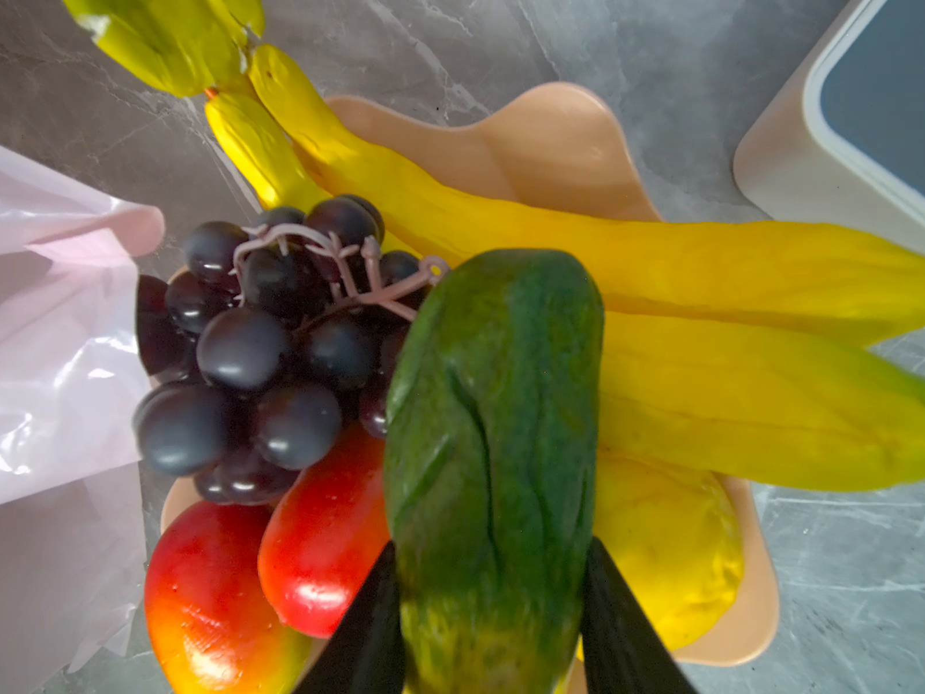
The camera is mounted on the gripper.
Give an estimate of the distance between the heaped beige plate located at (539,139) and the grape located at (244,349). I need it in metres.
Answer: around 0.117 m
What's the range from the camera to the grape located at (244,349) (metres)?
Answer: around 0.084 m
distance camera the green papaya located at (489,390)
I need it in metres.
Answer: around 0.072 m
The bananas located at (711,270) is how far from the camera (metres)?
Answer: around 0.104 m
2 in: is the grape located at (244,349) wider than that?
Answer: no
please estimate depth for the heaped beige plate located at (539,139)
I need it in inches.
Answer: around 5.7 in
